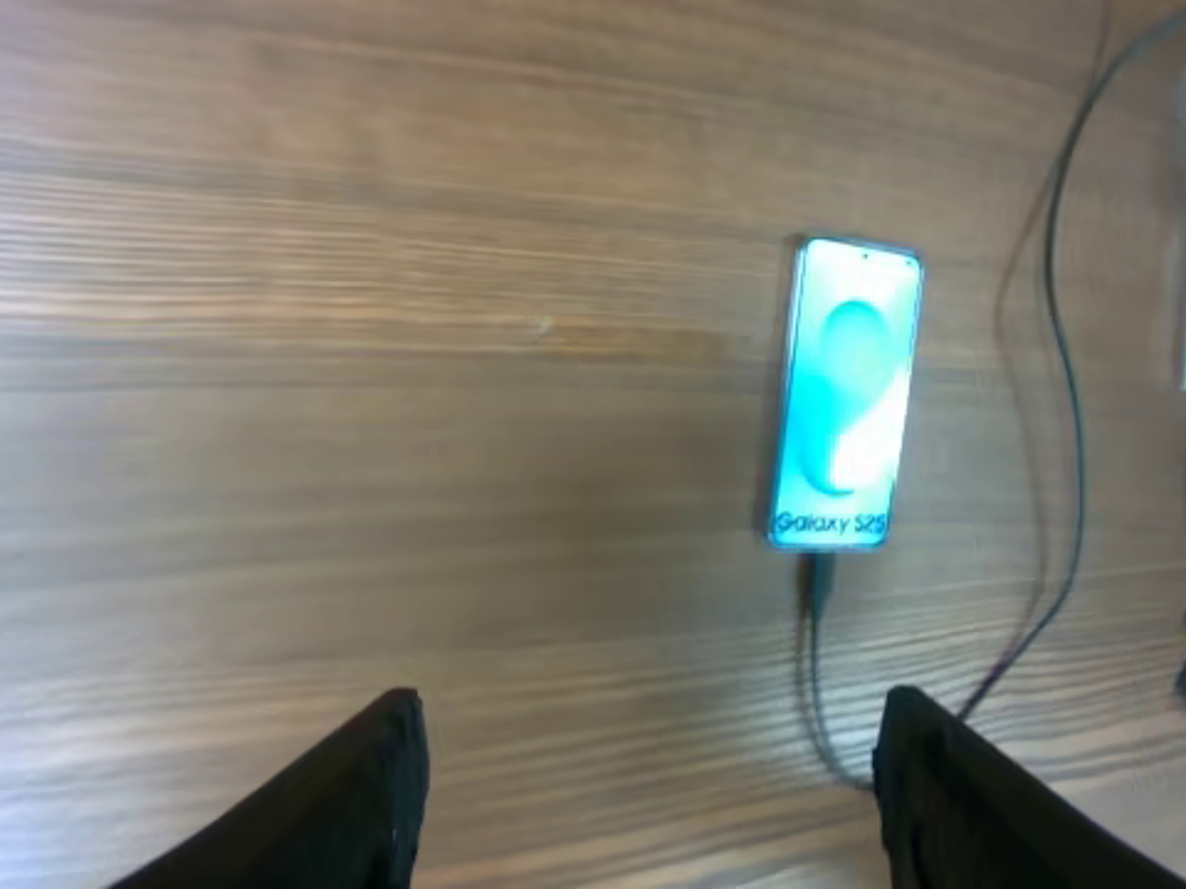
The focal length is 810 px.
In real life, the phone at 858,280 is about 14.5 cm long.
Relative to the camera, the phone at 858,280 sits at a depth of 37.5 cm.
